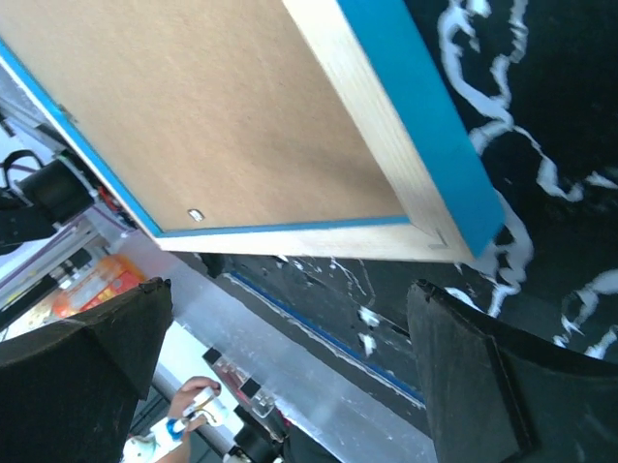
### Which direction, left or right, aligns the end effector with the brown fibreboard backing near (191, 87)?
left

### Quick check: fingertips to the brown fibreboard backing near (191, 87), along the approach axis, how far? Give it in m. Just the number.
0.081

